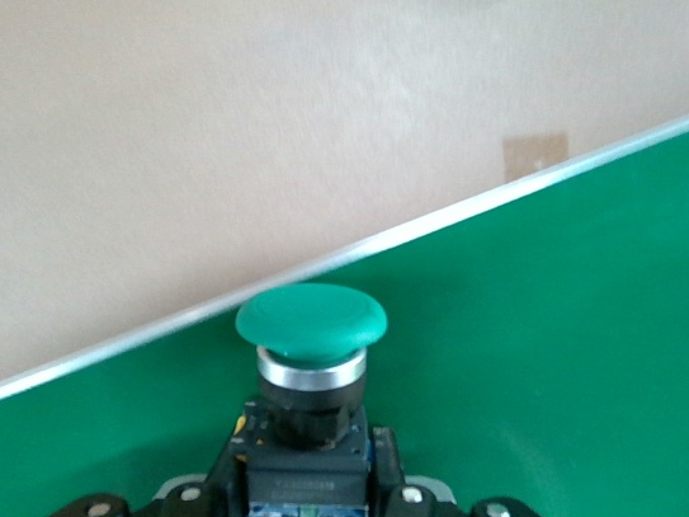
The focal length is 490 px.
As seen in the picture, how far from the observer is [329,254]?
8.71 inches

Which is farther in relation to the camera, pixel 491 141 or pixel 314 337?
pixel 491 141

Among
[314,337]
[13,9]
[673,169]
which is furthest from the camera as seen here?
[13,9]

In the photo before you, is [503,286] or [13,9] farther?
[13,9]

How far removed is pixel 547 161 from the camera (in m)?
0.22

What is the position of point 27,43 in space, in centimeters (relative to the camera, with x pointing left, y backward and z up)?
(13.2, -20.7, 8.9)

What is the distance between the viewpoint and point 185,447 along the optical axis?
0.16 meters

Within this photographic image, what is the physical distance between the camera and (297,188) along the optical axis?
0.22 metres

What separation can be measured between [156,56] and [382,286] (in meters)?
0.14

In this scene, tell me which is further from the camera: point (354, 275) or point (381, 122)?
point (381, 122)

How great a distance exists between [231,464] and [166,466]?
0.04 meters

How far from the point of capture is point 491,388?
159 millimetres

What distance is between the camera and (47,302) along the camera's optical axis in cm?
22.0

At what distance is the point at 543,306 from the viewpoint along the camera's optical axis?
6.16 inches

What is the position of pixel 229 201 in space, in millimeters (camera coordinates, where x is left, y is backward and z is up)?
(51, -218, 25)

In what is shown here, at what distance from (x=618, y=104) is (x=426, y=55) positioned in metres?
0.09

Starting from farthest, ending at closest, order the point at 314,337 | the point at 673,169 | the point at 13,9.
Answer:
the point at 13,9, the point at 673,169, the point at 314,337

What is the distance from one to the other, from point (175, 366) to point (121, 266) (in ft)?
0.28

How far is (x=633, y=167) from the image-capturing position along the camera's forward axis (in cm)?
15.1

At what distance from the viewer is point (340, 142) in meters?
0.22

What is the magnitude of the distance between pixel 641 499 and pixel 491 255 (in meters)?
0.10

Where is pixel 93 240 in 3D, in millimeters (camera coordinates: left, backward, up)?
(111, -218, 8)
